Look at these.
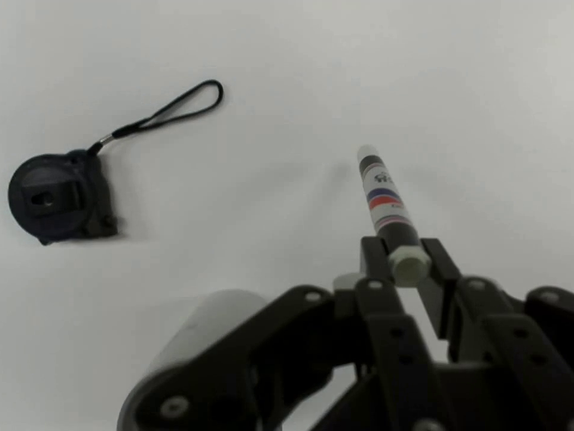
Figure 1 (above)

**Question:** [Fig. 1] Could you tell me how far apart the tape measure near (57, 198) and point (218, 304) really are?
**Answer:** Approx. 13.1 cm

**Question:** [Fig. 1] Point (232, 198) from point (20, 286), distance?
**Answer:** Approx. 17.7 cm

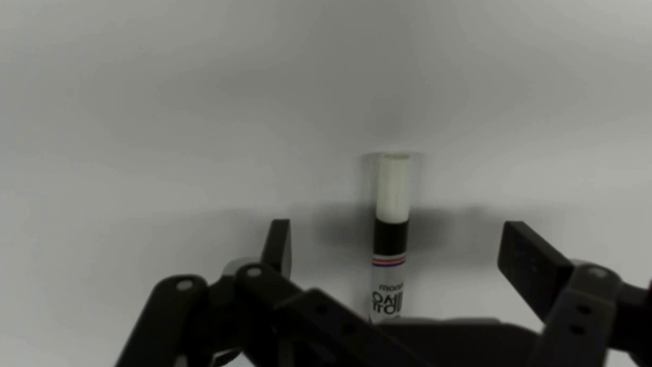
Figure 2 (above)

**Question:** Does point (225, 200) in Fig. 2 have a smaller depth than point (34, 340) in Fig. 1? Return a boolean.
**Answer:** True

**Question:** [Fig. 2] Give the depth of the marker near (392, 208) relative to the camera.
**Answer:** Approx. 16.8 cm

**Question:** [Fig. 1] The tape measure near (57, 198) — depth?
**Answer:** Approx. 31.3 cm

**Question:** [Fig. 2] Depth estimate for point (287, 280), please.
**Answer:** Approx. 11.2 cm

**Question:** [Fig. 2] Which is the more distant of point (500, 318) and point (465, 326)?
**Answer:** Point (500, 318)

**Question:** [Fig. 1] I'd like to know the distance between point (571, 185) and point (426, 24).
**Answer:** Approx. 17.5 cm

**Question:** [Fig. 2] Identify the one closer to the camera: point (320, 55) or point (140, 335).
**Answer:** Point (140, 335)

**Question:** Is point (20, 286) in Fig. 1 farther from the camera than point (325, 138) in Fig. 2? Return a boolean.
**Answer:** True

